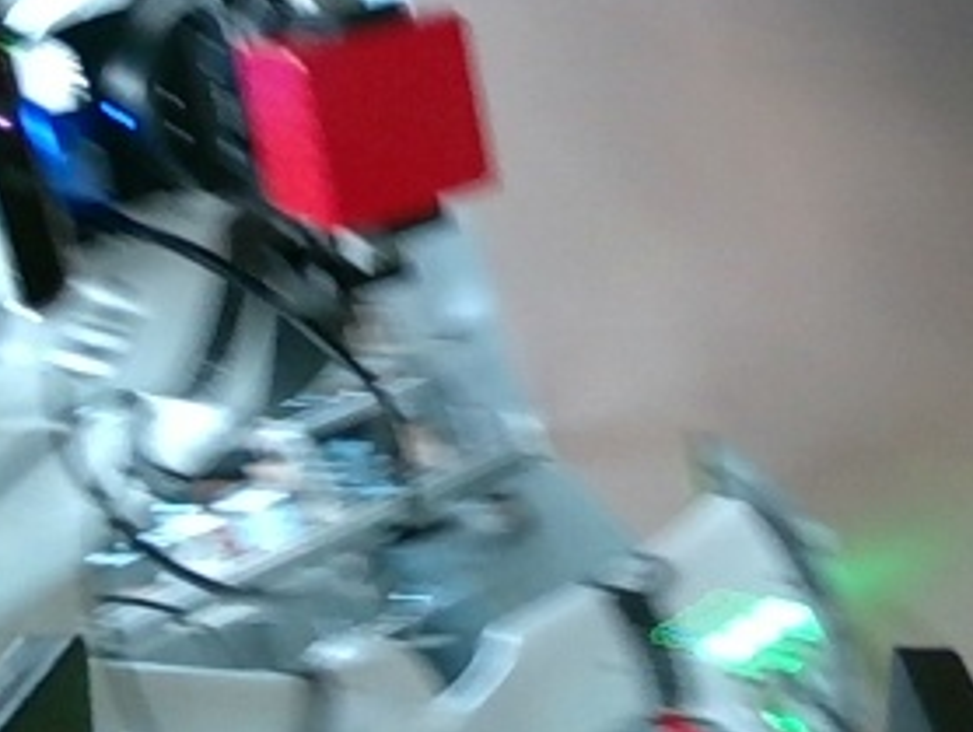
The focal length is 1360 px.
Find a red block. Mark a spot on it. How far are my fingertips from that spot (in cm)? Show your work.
Where the fingertips would meet: at (504, 677), depth ≈ 16.4 cm
Red block: at (362, 110), depth ≈ 35.3 cm
Ahead = object depth − fingertip depth = 35.3 − 16.4 = 18.9 cm
Right of the fingertips ≈ -4.9 cm
Down from the fingertips ≈ -7.9 cm
Straight-line distance = √(ahead² + right² + down²) = √(18.9² + (-4.9)² + (-7.9)²) = 21.1 cm
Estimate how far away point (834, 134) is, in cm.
79.4
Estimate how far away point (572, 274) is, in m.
1.363
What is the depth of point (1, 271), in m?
0.452
